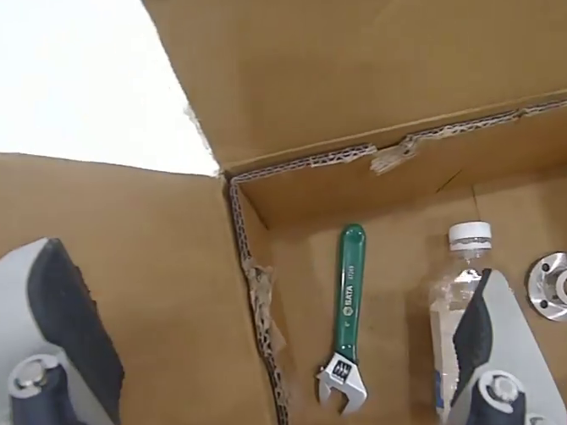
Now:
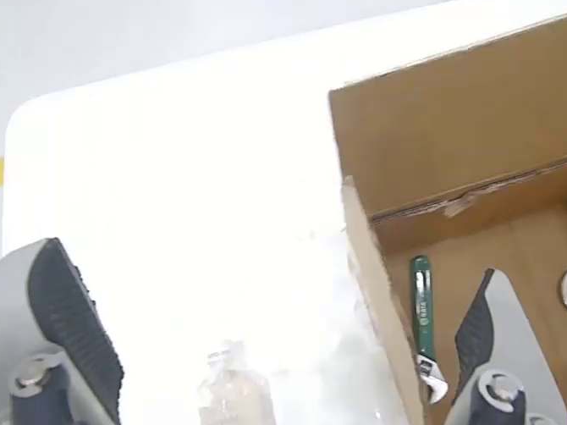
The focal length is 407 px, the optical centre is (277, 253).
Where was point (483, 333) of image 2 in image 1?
on the gripper
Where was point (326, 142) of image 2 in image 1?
hidden
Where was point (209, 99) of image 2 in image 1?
[121, 16]
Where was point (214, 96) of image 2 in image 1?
[128, 12]
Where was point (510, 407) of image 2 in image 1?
on the gripper
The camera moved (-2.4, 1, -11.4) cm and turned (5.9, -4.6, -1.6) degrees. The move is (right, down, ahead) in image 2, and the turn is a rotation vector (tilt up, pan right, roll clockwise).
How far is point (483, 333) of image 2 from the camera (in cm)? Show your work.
In image 1: it moves with the camera, so can't triangulate
Depth by eye ≈ 10.2 cm
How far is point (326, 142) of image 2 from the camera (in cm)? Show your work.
In image 1: hidden, so can't triangulate
Depth by eye ≈ 50.1 cm
